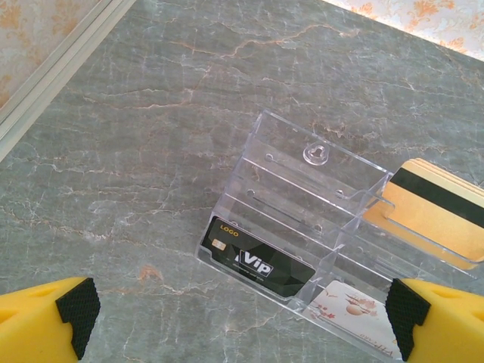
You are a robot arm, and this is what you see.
If this photo were rotated 90 degrees clockwise, would the pale card near <351, 309> be above or below the tan-gold card near <430, 215>?
[a] above [b] below
=> a
If objects in the photo were listed from top to bottom, which of the pale card near <351, 309> or the tan-gold card near <430, 215> would come earlier?
[a] the tan-gold card [b] the pale card
=> a
Would the tan-gold card near <430, 215> survive a crop that discards everything to the left of the gripper?
[a] no [b] yes
=> b
Putting the pale card near <351, 309> and the black card near <256, 259> in a lunchbox without changing their sideways order in the image, on which side does the black card near <256, 259> end up: right or left?
[a] left [b] right
=> a
